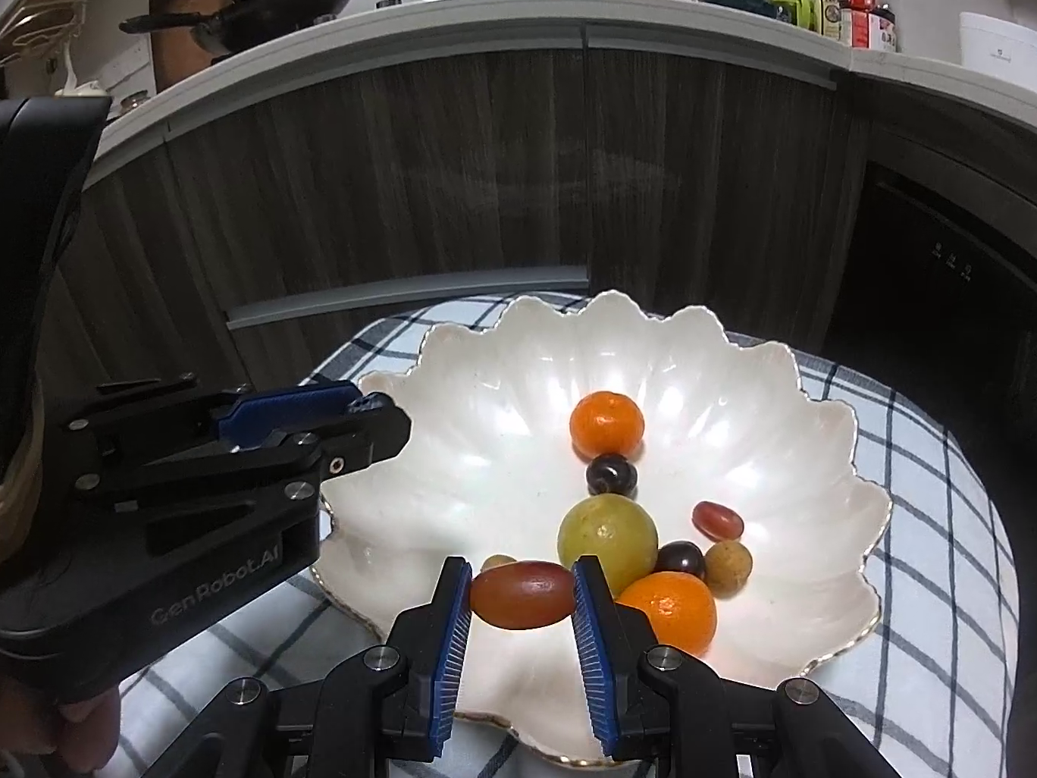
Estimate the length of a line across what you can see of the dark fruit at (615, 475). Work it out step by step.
True span ≈ 2.8 cm
Opposite edges: (586, 475), (637, 475)
Span in the image = 637 − 586 = 51 px
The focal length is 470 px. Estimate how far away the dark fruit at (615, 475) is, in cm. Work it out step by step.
Distance from the camera = focal length × true span ÷ span in the image = 470 × 2.8 ÷ 51 = 25.8 cm
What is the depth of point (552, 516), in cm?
25.8
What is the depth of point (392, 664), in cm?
7.6
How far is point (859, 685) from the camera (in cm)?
16.6
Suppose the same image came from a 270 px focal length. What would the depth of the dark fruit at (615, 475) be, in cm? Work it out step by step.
Distance from the camera = focal length × true span ÷ span in the image = 270 × 2.8 ÷ 51 = 14.8 cm
